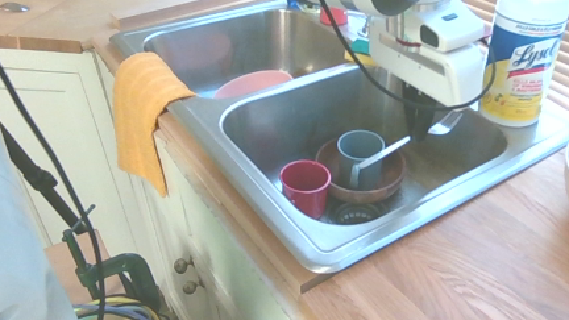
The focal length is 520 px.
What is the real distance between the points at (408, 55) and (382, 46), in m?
0.062
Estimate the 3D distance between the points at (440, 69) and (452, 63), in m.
0.039
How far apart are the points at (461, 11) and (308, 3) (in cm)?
18.3
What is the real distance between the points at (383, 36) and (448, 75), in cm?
14.0
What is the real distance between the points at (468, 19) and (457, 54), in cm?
4.6
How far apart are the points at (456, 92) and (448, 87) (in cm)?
1.8
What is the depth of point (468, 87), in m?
0.618
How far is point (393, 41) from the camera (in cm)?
71.1
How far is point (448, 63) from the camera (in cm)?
60.7
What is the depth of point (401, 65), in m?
0.711
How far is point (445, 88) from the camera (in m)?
0.642
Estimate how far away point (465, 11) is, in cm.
62.0
